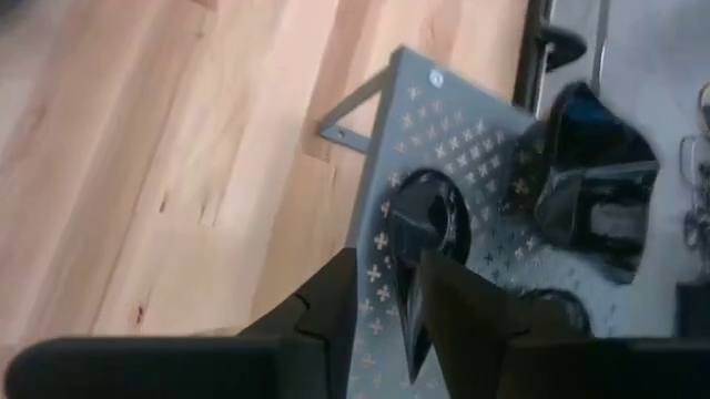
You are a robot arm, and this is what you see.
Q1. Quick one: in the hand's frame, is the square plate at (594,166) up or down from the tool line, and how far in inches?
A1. up 0.3

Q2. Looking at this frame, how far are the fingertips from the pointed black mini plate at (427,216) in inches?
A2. 3.0

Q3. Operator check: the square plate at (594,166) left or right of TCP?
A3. right

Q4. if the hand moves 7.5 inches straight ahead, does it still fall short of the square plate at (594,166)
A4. no

